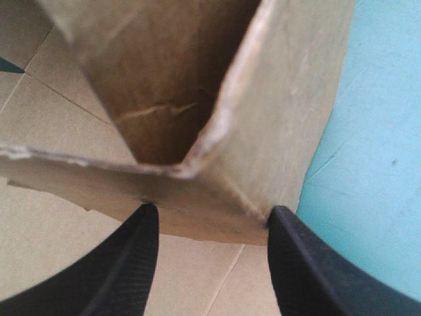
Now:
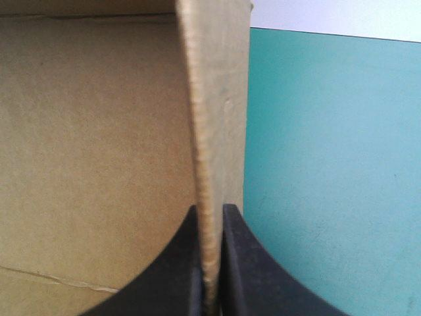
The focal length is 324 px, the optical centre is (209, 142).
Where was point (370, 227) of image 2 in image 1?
[418, 22]
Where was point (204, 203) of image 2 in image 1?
moved
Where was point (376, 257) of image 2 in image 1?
[414, 69]
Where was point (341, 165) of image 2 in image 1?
out of view
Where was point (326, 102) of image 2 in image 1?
out of view
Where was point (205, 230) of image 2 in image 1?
moved
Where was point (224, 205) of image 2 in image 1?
on the gripper
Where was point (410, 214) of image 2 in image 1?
out of view
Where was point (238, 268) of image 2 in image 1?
on the gripper
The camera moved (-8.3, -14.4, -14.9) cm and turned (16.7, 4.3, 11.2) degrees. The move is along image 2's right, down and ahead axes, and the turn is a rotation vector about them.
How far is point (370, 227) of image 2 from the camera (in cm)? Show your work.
In image 1: (418, 22)
Lens distortion: small
Without the rotation = (418, 22) rotated by (-16.7, -4.3, -11.2) degrees = (356, 92)
Parallax in y = 92 - 227 = -135 px
Pixels from centre = 92 - 142 = -50 px
Depth = (focal length * move down - pixels from centre * move ahead) / parallax = (324 * (-14.4) - (-50) * (-14.9)) / (-135) = (-4665.6 - 745) / (-135) = -5410.6 / (-135) = 40.1 cm
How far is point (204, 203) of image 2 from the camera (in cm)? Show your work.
In image 1: it moved, so can't triangulate
Depth by eye ~ 9.0 cm
